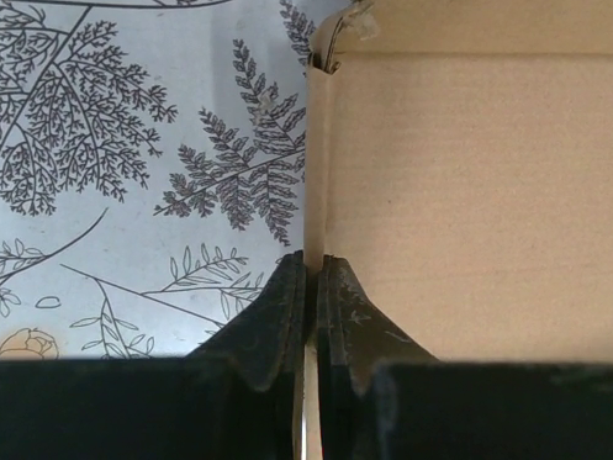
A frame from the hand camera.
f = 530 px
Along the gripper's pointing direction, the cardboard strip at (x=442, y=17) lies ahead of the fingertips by 4.9 centimeters.
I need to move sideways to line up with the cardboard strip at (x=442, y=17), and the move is 3.3 centimeters to the right.
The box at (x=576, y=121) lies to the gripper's right.
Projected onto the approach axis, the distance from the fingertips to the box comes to 4.3 centimeters.
